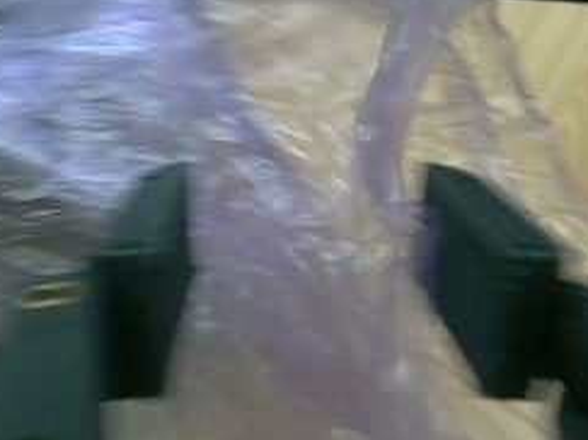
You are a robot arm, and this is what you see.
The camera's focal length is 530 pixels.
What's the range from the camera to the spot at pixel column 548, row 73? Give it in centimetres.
41.1

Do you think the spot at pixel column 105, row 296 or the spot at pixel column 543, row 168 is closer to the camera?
spot at pixel column 105, row 296

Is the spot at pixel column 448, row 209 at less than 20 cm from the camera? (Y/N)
Y

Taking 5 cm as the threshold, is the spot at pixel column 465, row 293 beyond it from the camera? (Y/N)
Y

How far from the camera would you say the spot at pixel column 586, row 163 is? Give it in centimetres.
34.1

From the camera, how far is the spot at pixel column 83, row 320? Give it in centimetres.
6.4

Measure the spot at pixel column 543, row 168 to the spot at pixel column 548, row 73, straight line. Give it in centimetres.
11.5

